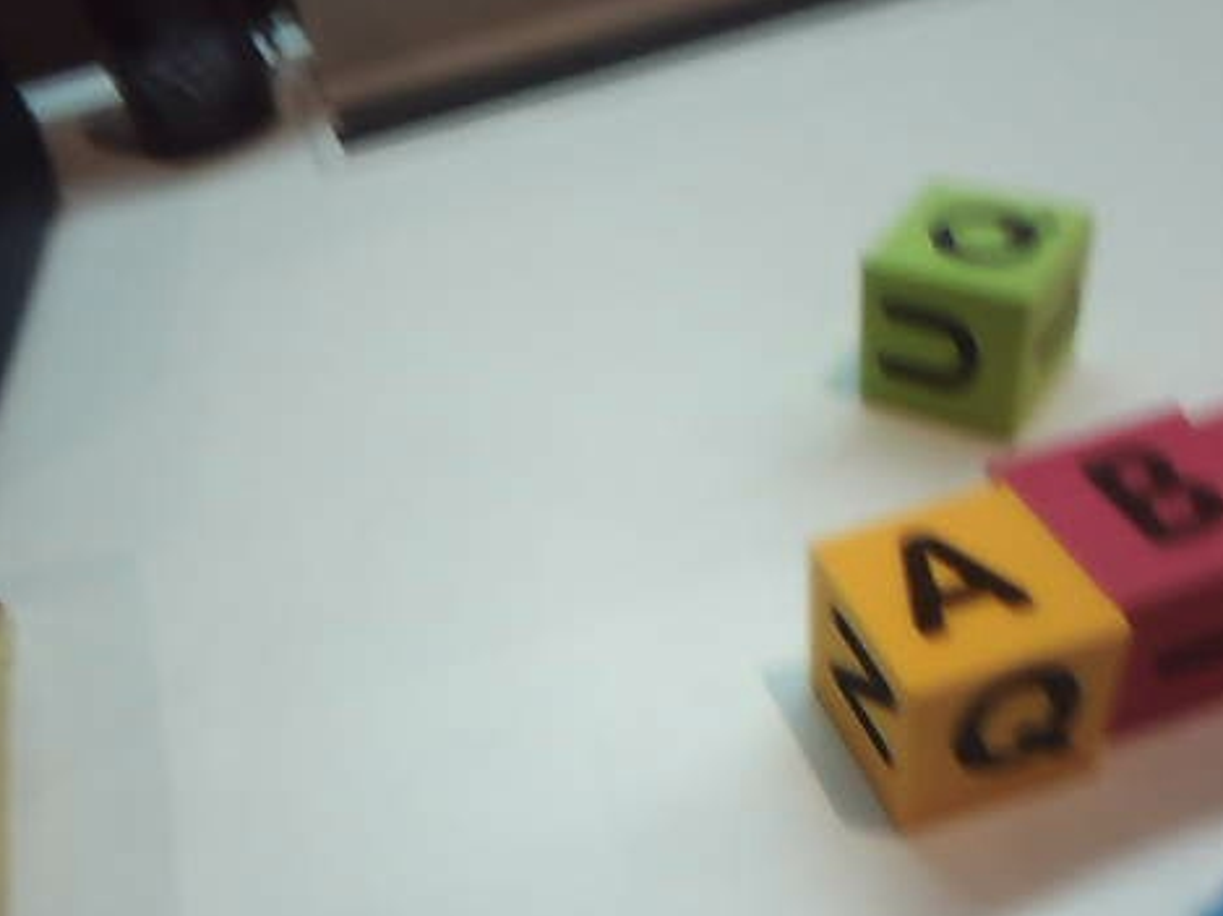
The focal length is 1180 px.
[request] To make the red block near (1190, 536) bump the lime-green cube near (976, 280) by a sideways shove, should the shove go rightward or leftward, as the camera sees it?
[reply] leftward
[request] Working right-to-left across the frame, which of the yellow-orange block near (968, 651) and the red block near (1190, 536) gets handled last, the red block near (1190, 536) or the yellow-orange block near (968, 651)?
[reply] the yellow-orange block
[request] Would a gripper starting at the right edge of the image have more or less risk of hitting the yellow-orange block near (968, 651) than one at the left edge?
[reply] more
